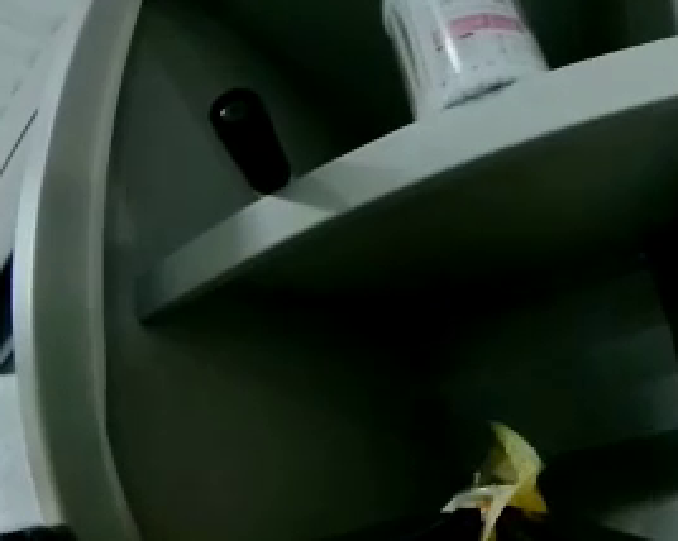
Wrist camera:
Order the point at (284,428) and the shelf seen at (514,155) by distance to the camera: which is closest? That's the shelf seen at (514,155).
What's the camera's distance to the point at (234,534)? 6.8 inches or so.
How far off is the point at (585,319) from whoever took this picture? Close to 14.1 inches.
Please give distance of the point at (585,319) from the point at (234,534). I get 15.2 inches.
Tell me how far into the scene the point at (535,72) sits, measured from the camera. The camera is 4.0 inches from the point at (535,72).
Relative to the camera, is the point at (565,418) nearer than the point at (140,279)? No.
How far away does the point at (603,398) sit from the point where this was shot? Maybe 13.2 inches.
